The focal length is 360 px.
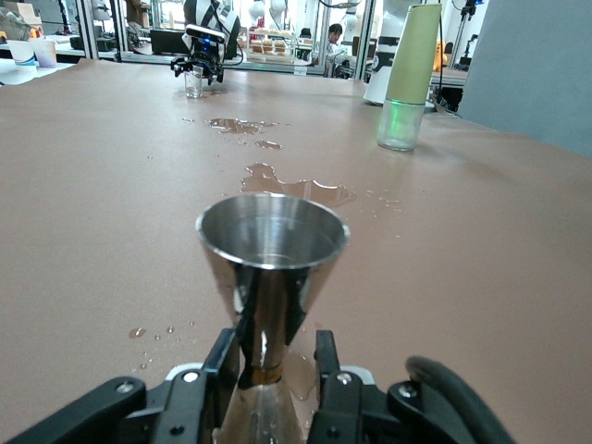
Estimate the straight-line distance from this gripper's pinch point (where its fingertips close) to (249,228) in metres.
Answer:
0.069

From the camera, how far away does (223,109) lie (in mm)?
841

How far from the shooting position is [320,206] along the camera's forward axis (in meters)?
0.128

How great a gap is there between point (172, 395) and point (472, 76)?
2128 millimetres

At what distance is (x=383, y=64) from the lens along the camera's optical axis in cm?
104.5

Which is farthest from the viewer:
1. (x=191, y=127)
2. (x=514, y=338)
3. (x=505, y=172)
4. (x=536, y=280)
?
(x=191, y=127)

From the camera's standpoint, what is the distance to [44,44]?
124.4 cm

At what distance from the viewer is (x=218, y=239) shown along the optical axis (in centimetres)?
12.0

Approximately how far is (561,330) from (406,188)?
26.6cm

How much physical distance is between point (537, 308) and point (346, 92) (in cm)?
115.7

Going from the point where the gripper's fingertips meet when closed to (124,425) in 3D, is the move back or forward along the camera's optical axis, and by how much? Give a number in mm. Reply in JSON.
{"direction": "back", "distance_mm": 60}

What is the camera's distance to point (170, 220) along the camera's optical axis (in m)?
0.352

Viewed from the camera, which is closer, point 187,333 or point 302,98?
point 187,333

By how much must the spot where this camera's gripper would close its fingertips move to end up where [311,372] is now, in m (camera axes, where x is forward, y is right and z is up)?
(0.046, 0.018, -0.024)

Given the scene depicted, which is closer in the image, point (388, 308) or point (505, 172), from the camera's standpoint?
point (388, 308)

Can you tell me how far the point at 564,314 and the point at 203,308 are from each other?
0.277 meters

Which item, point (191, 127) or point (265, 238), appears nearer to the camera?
point (265, 238)

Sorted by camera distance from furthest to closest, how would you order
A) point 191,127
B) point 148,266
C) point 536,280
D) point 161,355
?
point 191,127 → point 536,280 → point 148,266 → point 161,355

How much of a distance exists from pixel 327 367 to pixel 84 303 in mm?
192

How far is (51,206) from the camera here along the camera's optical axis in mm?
354

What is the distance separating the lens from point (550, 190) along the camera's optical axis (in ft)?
1.755

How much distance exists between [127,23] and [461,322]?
2.298 m

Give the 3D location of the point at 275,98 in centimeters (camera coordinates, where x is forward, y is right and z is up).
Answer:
(104.0, -6.9, 37.0)

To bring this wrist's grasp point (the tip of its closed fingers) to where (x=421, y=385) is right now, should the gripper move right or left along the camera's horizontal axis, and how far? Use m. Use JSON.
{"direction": "right", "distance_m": 0.048}

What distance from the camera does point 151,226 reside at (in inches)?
13.37

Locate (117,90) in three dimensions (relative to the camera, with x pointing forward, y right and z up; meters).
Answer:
(0.948, -0.484, 0.362)

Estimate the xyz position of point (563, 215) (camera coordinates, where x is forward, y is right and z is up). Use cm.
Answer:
(45.2, 33.7, 1.3)
